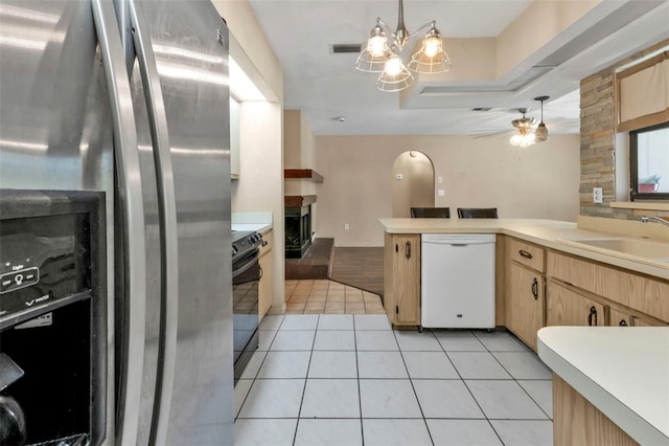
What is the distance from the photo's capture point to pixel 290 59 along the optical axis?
3.19 meters

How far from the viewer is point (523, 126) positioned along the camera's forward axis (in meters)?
4.73

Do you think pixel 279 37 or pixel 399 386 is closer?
pixel 399 386

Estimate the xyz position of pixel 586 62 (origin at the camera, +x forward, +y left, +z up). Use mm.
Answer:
(2441, -1810, 1151)

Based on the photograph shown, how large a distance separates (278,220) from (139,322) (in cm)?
277

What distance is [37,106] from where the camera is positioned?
0.41 meters

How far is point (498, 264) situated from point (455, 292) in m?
0.42

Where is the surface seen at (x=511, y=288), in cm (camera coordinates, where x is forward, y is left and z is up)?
(259, -135, -50)

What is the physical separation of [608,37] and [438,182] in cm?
503

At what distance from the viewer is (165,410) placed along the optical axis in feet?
1.89

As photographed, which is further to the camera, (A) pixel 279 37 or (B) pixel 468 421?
(A) pixel 279 37

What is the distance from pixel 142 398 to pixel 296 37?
2.84 m

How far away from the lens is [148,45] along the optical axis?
1.87 ft

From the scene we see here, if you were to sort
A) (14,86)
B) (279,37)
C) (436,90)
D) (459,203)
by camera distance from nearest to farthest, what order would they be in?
(14,86) → (279,37) → (436,90) → (459,203)

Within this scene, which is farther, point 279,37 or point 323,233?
point 323,233

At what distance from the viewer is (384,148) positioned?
7109 millimetres

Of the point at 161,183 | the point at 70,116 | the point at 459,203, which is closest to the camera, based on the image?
the point at 70,116

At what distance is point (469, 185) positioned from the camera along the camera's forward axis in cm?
715

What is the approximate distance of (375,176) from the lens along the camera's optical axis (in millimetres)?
7137

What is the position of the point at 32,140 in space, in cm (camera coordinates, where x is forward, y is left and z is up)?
(40, 36, 10)

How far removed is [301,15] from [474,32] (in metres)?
1.38

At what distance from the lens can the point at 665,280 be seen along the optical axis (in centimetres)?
131

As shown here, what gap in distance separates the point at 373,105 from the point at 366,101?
0.24m
